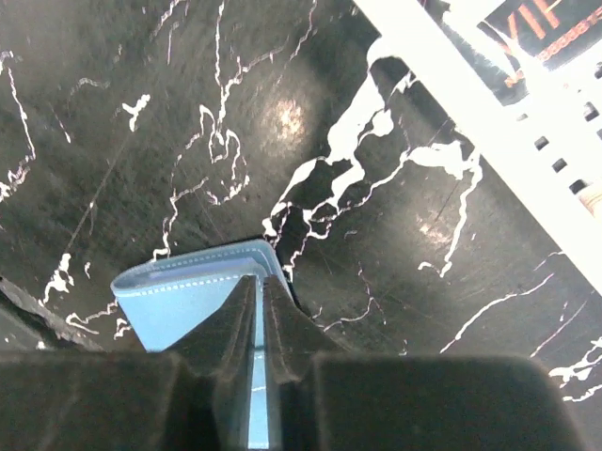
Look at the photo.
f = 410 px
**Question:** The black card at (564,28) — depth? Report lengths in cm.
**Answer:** about 10.9 cm

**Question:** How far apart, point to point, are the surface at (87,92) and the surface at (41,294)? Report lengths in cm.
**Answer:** about 11.9 cm

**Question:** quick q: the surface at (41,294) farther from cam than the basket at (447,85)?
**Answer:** yes

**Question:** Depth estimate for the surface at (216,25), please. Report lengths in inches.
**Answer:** about 5.3 in

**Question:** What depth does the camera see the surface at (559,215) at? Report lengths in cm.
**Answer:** about 10.5 cm

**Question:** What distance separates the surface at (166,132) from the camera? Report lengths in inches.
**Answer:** about 6.1 in

